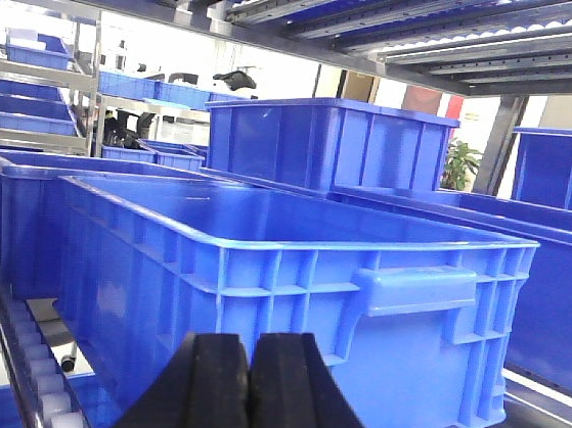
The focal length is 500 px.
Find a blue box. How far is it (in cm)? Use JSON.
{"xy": [405, 298], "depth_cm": 34.6}
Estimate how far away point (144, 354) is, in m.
0.363
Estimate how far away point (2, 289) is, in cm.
63.0
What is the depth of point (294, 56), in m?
1.165
